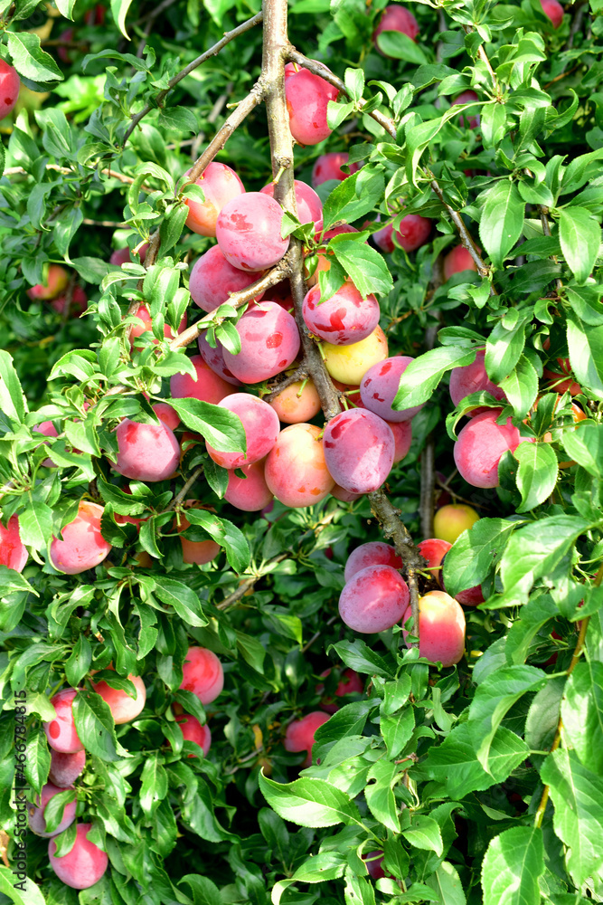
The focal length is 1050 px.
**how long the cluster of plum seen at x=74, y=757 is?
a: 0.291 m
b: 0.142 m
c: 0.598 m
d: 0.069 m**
b

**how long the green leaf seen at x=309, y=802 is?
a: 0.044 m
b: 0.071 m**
a

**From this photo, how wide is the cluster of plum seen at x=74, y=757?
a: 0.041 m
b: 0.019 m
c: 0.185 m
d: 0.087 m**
d

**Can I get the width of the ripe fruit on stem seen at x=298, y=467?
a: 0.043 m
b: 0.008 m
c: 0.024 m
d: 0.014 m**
a

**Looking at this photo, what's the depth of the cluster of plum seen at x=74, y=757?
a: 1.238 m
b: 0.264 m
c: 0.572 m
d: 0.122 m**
c

